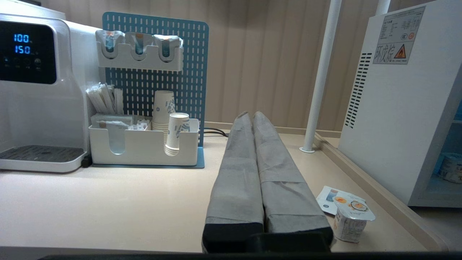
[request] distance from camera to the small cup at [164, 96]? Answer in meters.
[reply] 0.66 meters.
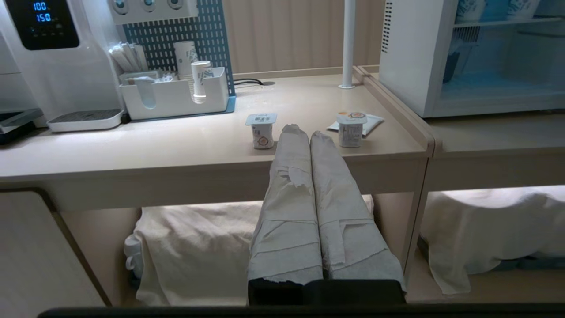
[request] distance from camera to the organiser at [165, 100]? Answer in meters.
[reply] 0.81 meters.
